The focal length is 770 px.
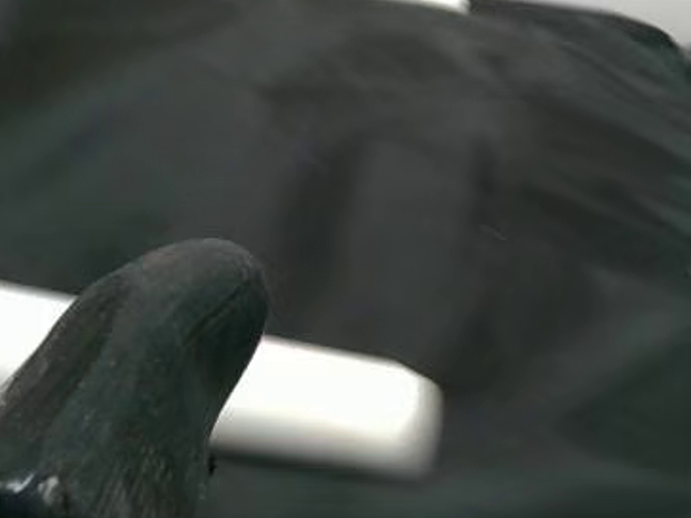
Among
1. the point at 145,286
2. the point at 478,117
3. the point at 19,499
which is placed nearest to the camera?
the point at 19,499

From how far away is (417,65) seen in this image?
1.451ft

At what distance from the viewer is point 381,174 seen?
32.3 cm

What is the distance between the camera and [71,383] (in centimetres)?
6.7

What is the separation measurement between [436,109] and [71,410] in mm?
335

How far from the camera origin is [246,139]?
0.330 m

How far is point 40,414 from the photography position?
0.064 metres

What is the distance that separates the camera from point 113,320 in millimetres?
74

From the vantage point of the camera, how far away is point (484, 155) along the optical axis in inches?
13.55

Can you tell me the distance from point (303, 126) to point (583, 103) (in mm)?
178

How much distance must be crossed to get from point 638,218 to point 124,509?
0.308 metres

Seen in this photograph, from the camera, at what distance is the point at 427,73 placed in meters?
0.433

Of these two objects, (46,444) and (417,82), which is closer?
(46,444)

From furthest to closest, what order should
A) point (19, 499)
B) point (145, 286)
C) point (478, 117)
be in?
point (478, 117) > point (145, 286) > point (19, 499)

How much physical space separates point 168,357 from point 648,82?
48.8 cm

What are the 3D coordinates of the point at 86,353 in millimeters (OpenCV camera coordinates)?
(-22, 8, 70)

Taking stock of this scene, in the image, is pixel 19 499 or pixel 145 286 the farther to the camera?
pixel 145 286

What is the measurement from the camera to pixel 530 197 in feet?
1.068

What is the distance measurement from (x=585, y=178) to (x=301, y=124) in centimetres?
13.3

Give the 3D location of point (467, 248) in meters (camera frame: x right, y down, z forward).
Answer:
(0.047, -0.004, 0.291)

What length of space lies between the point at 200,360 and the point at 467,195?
24.9cm

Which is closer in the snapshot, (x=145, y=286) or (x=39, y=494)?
(x=39, y=494)

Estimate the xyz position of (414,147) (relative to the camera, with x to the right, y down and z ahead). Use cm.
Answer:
(3.1, -5.0, 34.0)
